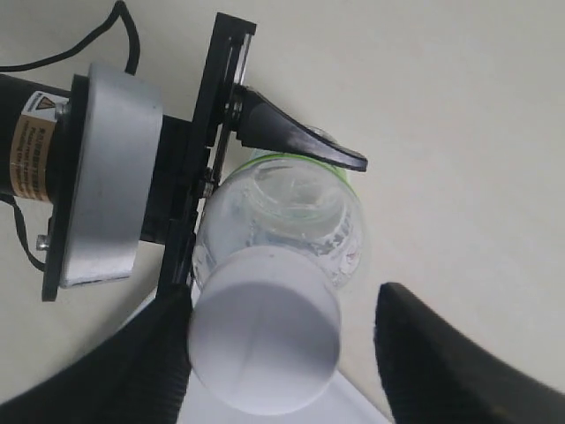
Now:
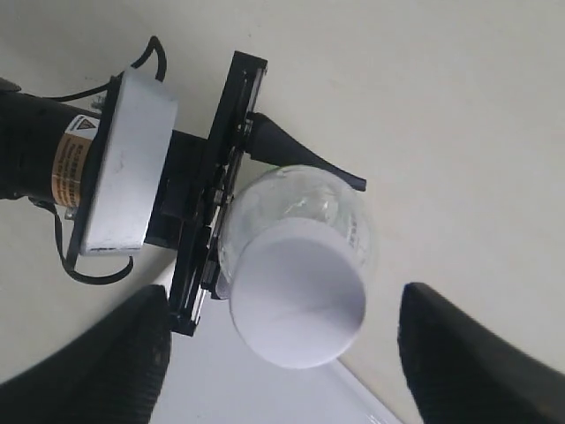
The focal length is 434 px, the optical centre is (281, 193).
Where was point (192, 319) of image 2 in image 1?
hidden
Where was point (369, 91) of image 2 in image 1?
[376, 72]
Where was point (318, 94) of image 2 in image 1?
[320, 77]
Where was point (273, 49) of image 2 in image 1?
[270, 30]
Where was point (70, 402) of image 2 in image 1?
on the gripper
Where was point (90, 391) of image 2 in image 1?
on the gripper
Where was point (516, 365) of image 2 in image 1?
on the gripper
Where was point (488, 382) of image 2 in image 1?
on the gripper
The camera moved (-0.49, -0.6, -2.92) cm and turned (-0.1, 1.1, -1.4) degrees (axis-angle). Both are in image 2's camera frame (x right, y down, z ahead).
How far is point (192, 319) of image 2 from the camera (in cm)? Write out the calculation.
In image 1: hidden, so can't triangulate
Depth ~ 23.1 cm
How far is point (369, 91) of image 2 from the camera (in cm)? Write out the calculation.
In image 1: (376, 72)
Lens distortion: small
Without the rotation = (376, 72) rotated by (0.1, -1.1, 1.4) degrees = (370, 74)
Shift in y = 74 - 91 = -17 px
Pixels from centre = 74 - 193 = -119 px
Depth = (focal length * move down - pixels from centre * move ahead) / shift = (434 * (-0.6) - (-119) * (-2.92)) / (-17) = (-260.4 - 347.48) / (-17) = -607.88 / (-17) = 35.8 cm
